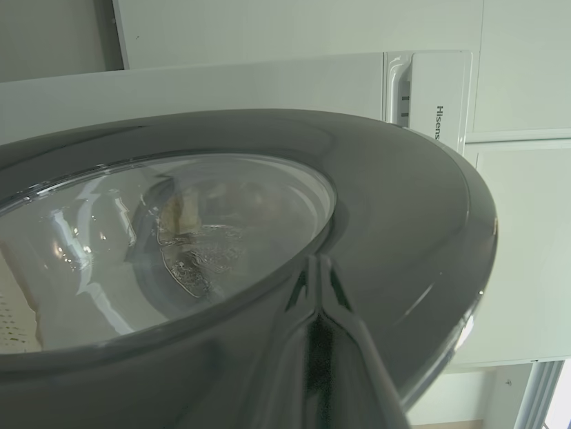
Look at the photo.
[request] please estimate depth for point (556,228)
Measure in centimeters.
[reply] Close to 93.8 centimeters.
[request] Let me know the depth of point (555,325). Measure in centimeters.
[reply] It's roughly 106.3 centimeters from the lens.
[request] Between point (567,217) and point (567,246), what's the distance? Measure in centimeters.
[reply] About 10.0 centimeters apart.
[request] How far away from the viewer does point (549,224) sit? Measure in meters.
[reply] Roughly 0.935 meters from the viewpoint.
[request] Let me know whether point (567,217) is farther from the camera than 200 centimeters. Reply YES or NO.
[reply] NO.
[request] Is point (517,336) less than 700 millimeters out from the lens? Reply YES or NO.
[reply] NO.
